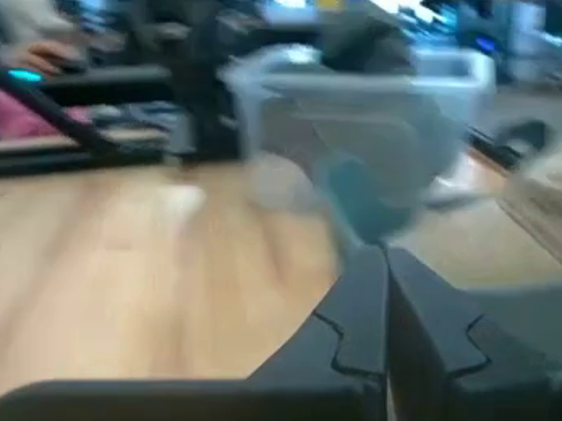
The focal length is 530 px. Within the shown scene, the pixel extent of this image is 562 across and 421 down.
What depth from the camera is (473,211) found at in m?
0.325

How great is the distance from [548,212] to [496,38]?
15.890ft

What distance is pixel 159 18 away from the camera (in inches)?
21.16

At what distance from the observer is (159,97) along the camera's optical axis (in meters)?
1.026

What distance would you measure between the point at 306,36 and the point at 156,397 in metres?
0.988

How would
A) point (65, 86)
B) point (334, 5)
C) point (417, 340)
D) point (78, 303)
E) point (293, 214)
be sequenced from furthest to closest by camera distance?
point (334, 5) > point (65, 86) > point (293, 214) > point (78, 303) > point (417, 340)

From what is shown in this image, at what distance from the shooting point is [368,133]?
1.593 ft

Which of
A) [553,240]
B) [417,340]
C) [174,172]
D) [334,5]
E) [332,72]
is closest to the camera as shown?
[417,340]

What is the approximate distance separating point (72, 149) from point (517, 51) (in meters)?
4.735

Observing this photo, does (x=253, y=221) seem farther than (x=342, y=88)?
Yes

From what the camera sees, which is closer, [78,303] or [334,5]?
[78,303]

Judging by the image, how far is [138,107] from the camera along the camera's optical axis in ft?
3.286

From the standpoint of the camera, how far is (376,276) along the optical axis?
89mm

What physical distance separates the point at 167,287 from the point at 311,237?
14.4 centimetres

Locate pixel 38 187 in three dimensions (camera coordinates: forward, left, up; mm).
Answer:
(673, 294, 30)

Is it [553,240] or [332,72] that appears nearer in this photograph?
[553,240]

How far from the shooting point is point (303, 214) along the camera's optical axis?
0.560 m

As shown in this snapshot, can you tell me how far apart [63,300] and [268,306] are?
166 millimetres

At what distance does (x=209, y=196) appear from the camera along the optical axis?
615mm

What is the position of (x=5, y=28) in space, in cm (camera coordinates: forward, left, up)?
(307.5, 154.6, 103.7)

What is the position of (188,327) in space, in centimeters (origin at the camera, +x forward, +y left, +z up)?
(40.1, 6.6, -8.6)

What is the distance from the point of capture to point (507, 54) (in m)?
4.502

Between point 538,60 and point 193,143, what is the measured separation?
4.660 meters
